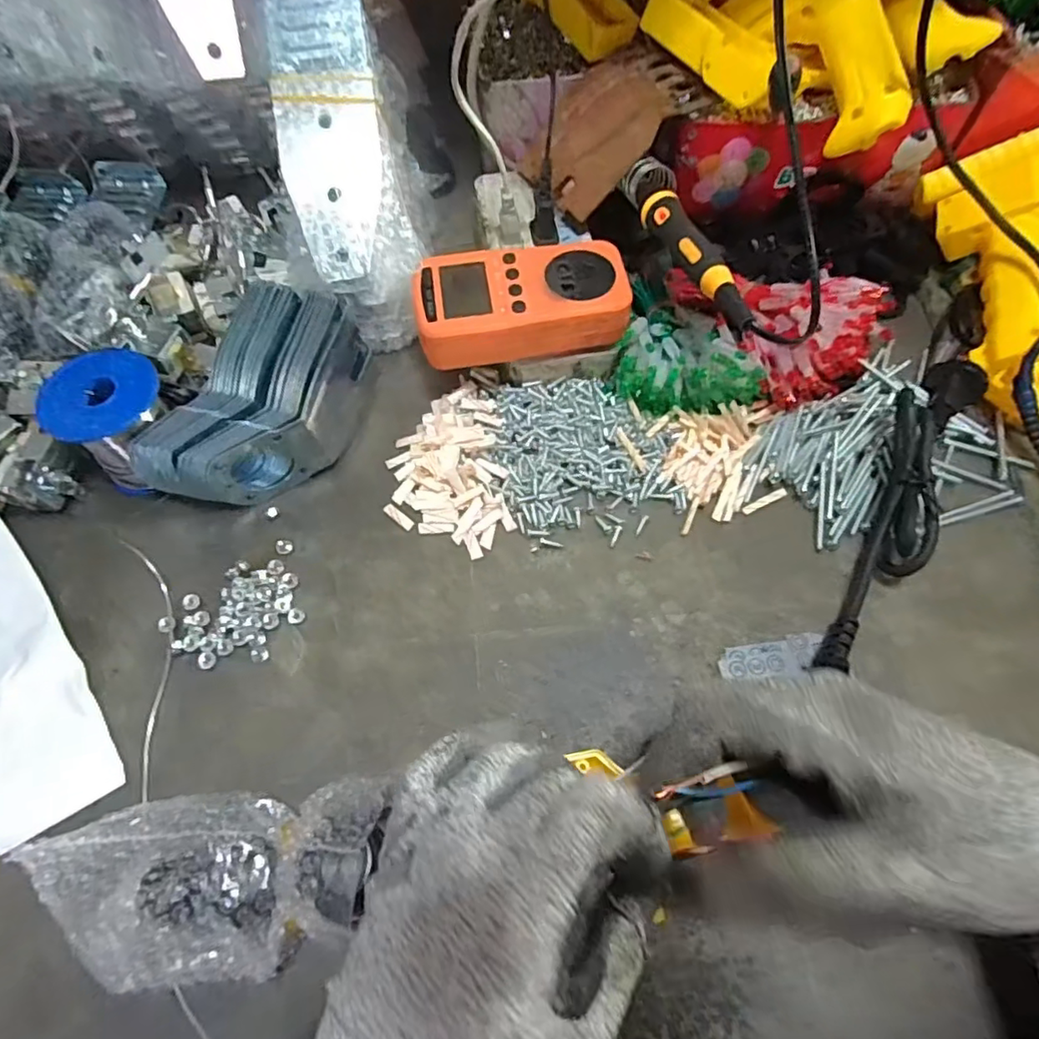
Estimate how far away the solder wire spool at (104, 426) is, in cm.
35.4
